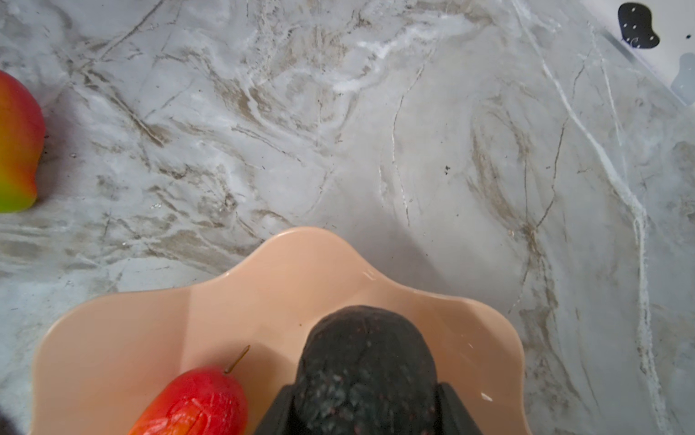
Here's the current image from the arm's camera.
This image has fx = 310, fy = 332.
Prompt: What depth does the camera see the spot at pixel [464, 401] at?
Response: about 5.9 in

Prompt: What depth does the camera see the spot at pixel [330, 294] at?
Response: about 6.1 in

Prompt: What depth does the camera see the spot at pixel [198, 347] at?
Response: about 6.0 in

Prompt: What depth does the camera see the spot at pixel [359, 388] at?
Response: about 3.0 in

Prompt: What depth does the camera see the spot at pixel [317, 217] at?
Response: about 8.4 in

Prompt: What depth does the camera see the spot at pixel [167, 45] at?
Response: about 9.6 in

